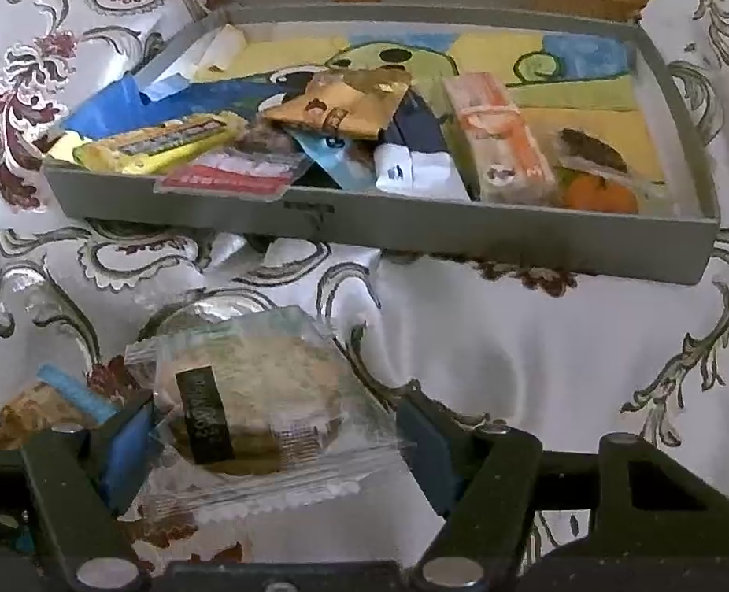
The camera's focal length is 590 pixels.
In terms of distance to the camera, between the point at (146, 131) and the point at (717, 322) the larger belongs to the point at (146, 131).
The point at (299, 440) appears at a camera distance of 13 centimetres.
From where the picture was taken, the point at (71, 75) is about 35 centimetres away.
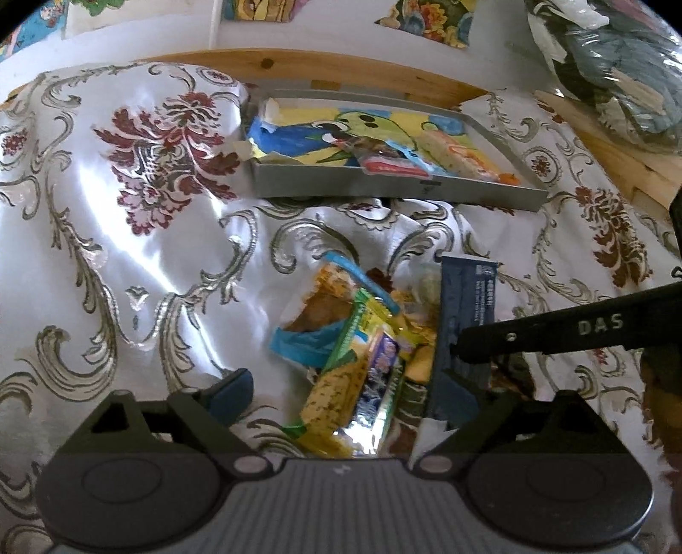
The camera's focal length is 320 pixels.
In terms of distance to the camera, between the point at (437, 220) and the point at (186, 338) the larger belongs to the point at (437, 220).
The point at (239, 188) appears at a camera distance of 27 centimetres.
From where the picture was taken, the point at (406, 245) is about 25 centimetres away.
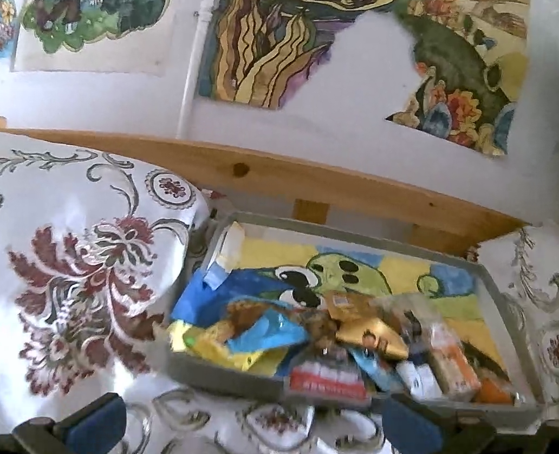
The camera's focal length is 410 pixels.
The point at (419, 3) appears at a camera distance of 55 centimetres.
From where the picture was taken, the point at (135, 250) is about 36 centimetres away.
